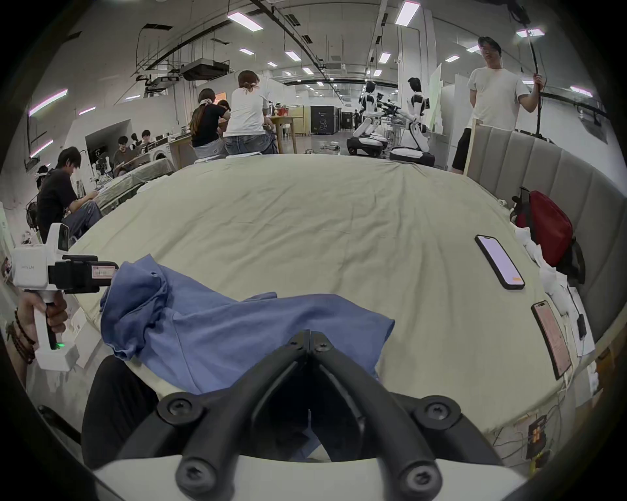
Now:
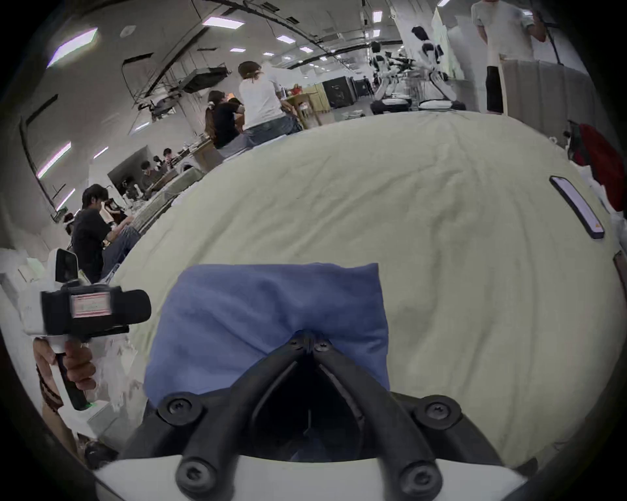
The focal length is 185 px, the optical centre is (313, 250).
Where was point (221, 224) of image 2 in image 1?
[182, 229]
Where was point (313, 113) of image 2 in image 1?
[292, 135]
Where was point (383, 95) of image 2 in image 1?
[362, 133]
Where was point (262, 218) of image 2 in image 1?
[217, 233]
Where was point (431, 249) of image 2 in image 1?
[335, 281]
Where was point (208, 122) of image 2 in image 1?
[194, 119]
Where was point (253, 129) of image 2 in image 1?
[232, 138]
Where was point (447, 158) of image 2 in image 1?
[383, 210]
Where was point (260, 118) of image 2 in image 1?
[241, 130]
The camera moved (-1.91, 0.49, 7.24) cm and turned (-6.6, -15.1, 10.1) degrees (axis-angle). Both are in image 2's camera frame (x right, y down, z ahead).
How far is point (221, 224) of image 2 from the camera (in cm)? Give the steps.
In image 1: (182, 229)
Lens distortion: too large to triangulate
Depth ≈ 35.5 cm
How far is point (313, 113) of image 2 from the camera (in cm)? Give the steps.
In image 1: (292, 135)
Lens distortion: too large to triangulate
Depth ≈ 189.5 cm
